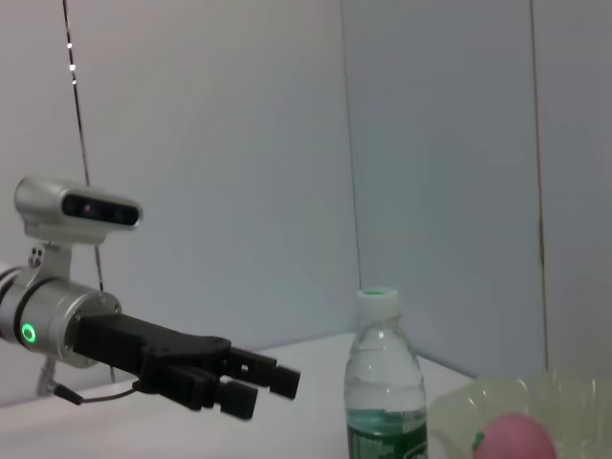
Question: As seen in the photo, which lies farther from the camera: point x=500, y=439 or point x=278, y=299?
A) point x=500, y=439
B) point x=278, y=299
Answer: B

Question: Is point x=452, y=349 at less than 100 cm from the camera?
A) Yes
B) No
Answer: A

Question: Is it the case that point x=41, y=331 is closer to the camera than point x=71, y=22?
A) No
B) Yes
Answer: B

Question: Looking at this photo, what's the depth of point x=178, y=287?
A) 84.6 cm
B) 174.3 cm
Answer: A

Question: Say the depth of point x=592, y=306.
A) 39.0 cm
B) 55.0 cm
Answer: B

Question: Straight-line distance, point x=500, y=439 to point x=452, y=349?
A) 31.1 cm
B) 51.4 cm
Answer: A

